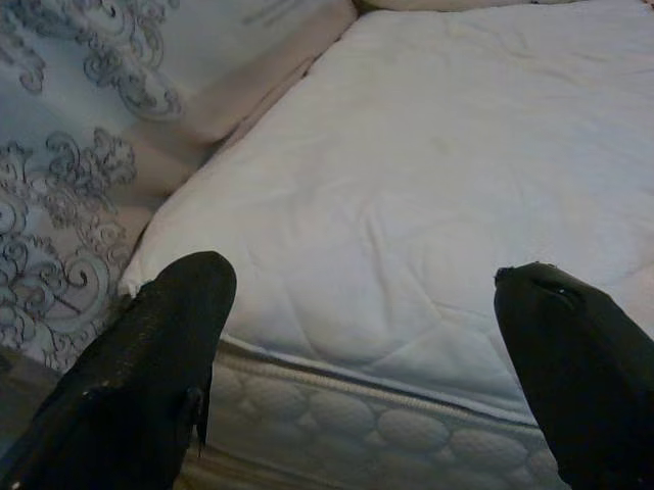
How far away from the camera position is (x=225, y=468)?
0.583 meters

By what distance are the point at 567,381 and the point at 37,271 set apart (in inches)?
16.11

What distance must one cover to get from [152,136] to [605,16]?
1079mm

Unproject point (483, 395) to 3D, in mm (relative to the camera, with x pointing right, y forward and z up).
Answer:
(130, 358, -127)

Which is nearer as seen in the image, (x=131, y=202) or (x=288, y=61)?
(x=131, y=202)

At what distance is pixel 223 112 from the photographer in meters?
0.637

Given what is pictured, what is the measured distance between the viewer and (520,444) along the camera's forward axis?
1.197 ft

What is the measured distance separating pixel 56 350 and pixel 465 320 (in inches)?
14.30

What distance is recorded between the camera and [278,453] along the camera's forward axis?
0.497 metres

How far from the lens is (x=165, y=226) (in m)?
0.475

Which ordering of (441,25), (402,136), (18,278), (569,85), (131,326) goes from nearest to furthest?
(131,326) → (18,278) → (402,136) → (569,85) → (441,25)

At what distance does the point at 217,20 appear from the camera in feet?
2.087

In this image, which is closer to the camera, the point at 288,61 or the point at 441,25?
the point at 288,61

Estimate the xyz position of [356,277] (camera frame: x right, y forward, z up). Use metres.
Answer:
(0.023, 0.400, -0.029)

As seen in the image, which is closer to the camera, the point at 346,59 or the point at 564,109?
the point at 564,109

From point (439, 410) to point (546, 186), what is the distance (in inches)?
10.98

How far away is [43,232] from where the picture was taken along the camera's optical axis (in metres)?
0.367

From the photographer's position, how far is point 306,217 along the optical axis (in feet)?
1.502

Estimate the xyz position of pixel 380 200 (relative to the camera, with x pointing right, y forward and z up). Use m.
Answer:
(0.054, 0.469, 0.052)

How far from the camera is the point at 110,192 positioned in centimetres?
45.5

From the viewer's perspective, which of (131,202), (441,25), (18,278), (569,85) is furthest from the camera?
(441,25)

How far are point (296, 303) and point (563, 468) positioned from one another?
1.068 ft

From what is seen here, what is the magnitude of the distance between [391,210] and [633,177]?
11.21 inches
